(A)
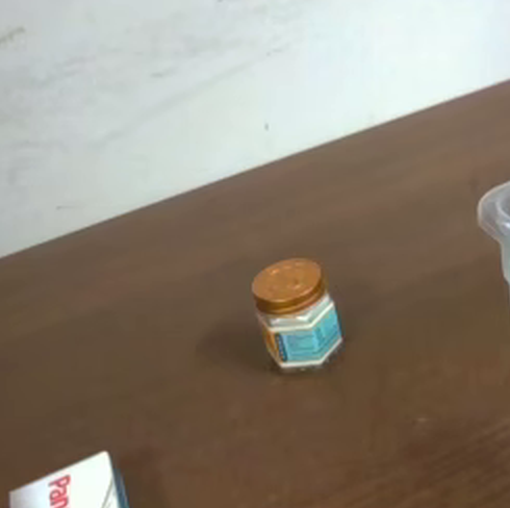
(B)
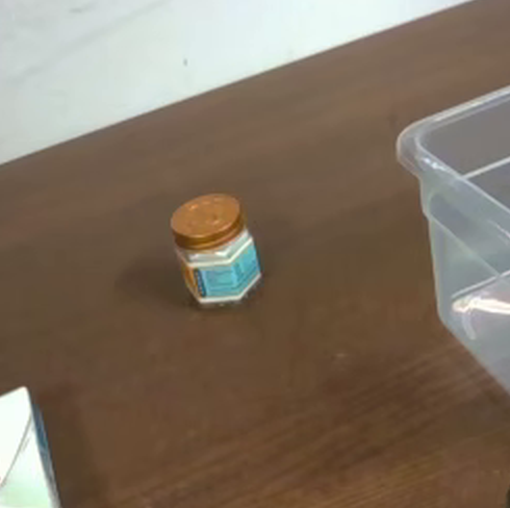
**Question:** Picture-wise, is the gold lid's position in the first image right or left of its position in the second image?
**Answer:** Right.

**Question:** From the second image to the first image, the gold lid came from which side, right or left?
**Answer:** Left.

